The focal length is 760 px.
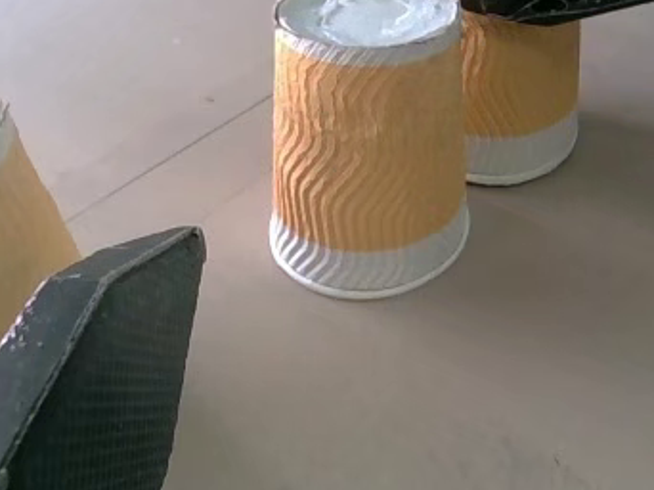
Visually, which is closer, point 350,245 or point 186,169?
point 350,245

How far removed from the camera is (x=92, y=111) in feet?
1.114

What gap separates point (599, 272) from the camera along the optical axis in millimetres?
248

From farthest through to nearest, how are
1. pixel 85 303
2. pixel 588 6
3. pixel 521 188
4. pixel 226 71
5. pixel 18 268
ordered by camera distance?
pixel 226 71 → pixel 521 188 → pixel 588 6 → pixel 18 268 → pixel 85 303

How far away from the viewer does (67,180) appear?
302 mm

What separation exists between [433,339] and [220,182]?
0.110m

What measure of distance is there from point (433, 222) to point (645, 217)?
8.4 cm

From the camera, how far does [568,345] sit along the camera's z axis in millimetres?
227

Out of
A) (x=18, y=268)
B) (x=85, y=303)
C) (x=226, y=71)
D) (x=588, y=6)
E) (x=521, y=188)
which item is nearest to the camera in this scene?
(x=85, y=303)

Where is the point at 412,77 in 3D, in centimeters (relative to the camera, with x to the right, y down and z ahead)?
(2.5, -4.8, 21.2)

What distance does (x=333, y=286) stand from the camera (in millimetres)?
249

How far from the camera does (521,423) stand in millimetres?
209

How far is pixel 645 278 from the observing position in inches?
9.61

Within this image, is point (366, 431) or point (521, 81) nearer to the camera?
point (366, 431)

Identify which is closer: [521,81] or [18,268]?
[18,268]

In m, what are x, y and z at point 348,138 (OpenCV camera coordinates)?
(0.007, -0.032, 0.224)

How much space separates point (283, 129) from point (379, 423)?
0.093 m

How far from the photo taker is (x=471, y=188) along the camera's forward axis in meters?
0.283

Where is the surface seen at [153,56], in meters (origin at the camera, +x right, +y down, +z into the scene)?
(-0.083, -0.092, 0.373)

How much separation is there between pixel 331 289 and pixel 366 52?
0.260 feet

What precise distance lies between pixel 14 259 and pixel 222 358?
0.069 m

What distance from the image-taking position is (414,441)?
208 millimetres
